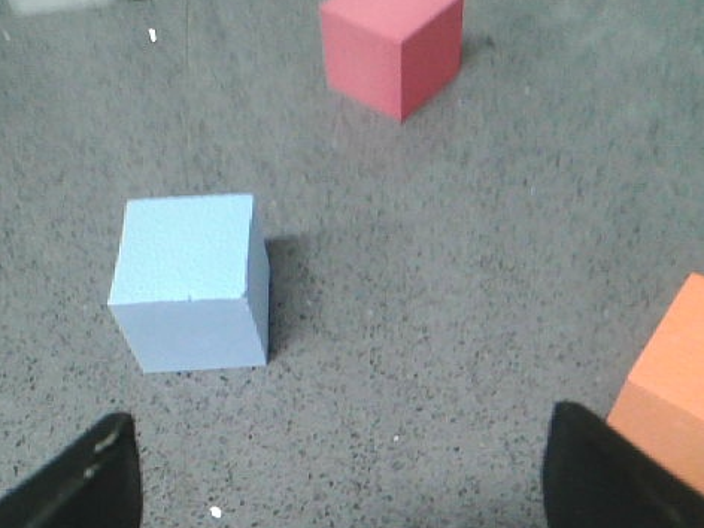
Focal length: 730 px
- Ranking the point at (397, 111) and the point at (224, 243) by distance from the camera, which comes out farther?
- the point at (397, 111)
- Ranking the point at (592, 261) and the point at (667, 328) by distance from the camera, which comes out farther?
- the point at (592, 261)
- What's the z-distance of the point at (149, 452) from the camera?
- roughly 0.33 m
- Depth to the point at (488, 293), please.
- roughly 0.37 m
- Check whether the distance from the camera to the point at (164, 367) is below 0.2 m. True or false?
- false
